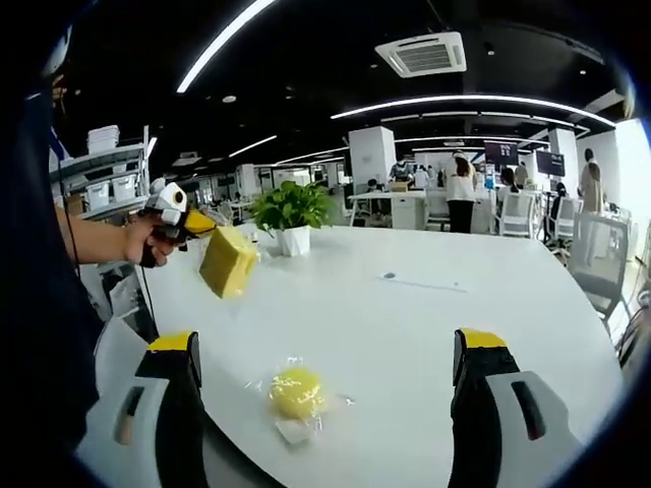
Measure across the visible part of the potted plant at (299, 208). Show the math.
True size ~ 27.3 cm
Opposite edges: (274, 232), (321, 189)
Size in the image = sqrt((321 - 274)**2 + (232 - 189)**2) = 64 px
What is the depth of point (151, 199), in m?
0.294
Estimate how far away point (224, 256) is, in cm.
25.5
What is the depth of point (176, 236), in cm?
29.1
